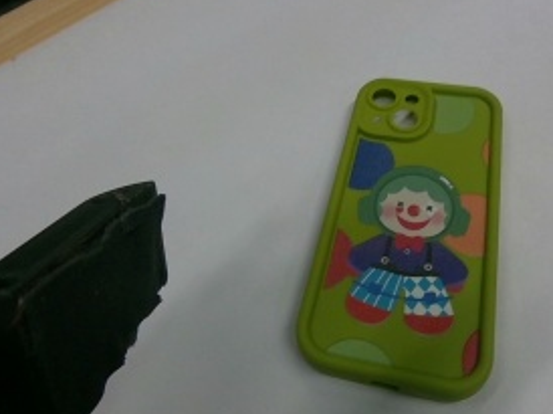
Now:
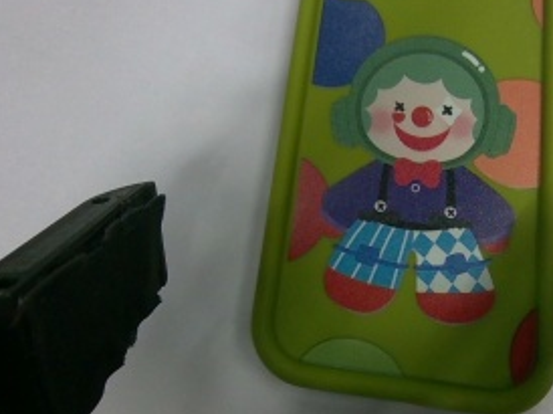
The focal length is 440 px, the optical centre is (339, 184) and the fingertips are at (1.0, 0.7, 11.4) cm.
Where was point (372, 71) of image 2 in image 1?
[385, 183]
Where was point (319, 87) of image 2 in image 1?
[352, 189]
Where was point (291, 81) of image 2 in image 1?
[335, 184]
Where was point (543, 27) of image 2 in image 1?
[488, 167]
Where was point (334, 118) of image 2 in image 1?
[359, 207]
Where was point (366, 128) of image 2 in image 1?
[379, 214]
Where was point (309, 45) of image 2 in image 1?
[348, 165]
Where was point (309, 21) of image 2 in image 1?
[349, 152]
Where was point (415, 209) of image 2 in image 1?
[406, 263]
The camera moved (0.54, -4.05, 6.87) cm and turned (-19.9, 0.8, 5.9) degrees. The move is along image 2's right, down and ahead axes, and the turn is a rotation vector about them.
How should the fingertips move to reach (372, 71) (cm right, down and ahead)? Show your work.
Match in image 1: (385, 183)
Lens distortion: small
With the camera's turn undone = (385, 183) rotated by (19.9, -0.8, -5.9) degrees = (373, 19)
Disparity in y = 19 - 71 = -52 px
Pixels from centre = 19 - 184 = -165 px
Depth = (focal length · move down - pixels from centre · move ahead) / disparity = (440 · (-4.05) - (-165) · 6.87) / (-52) = (-1782 - (-1133.55)) / (-52) = -648.45 / (-52) = 12.5 cm
Right of the camera = (x - centre x) · depth / focal length = (372 - 339) · 12.5 / 440 = 0.9 cm
Down from the camera = (y - centre y) · depth / focal length = (71 - 184) · 12.5 / 440 = -3.2 cm
From the fingertips = (right, down, depth) - fingertips = (0.9, -3.2, 12.5) - (1.0, 0.7, 11.4) = (-0.1, -3.9, 1.1) cm
Would closing now pinch that exact spot? no
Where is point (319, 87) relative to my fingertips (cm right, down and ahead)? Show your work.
Match in image 1: (352, 189)
Lens distortion: small
With the camera's turn undone = (352, 189) rotated by (19.9, -0.8, -5.9) degrees = (339, 29)
Disparity in y = 29 - 87 = -58 px
Pixels from centre = 29 - 184 = -155 px
Depth = (focal length · move down - pixels from centre · move ahead) / disparity = (440 · (-4.05) - (-155) · 6.87) / (-58) = (-1782 - (-1064.85)) / (-58) = -717.15 / (-58) = 12.4 cm
Right of the camera = (x - centre x) · depth / focal length = (319 - 339) · 12.4 / 440 = -0.6 cm
Down from the camera = (y - centre y) · depth / focal length = (87 - 184) · 12.4 / 440 = -2.7 cm
From the fingertips = (right, down, depth) - fingertips = (-0.6, -2.7, 12.4) - (1.0, 0.7, 11.4) = (-1.6, -3.4, 1.0) cm
Would closing now pinch that exact spot? no
